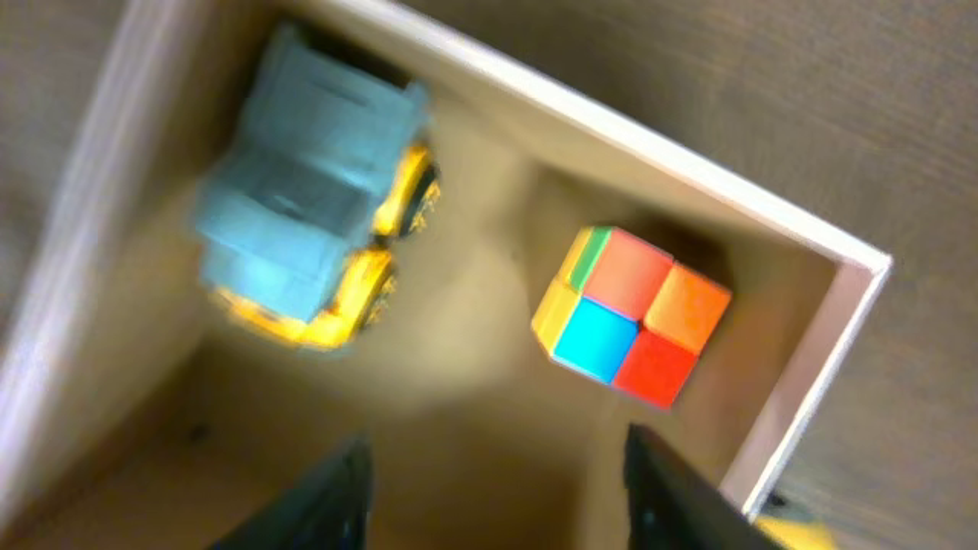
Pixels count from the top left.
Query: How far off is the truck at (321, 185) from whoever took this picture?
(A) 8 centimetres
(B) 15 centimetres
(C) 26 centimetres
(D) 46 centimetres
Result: B
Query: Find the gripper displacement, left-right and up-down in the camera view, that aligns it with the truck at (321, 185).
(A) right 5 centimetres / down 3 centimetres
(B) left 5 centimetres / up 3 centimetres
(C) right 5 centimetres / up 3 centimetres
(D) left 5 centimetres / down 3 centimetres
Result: B
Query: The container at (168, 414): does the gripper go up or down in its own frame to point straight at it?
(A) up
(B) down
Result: B
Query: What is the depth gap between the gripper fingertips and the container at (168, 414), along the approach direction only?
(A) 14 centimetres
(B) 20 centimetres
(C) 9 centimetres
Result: C
